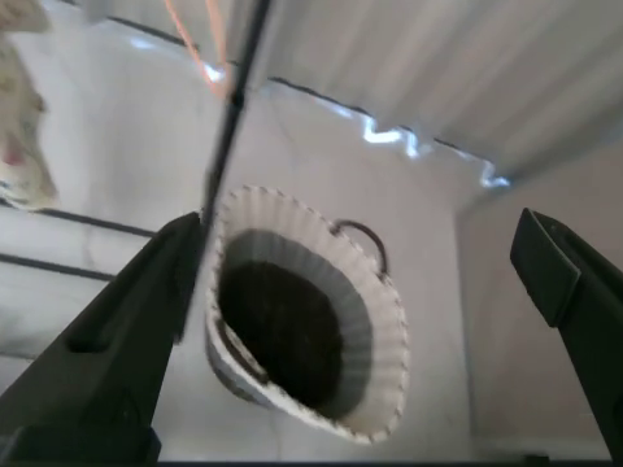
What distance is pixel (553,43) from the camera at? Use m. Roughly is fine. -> 1.21
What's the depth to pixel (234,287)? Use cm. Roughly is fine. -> 112
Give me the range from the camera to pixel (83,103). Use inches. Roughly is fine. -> 50
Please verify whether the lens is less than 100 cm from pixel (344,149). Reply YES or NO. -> NO
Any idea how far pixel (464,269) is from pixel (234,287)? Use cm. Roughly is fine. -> 86
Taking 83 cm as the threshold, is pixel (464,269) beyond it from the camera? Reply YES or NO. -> YES
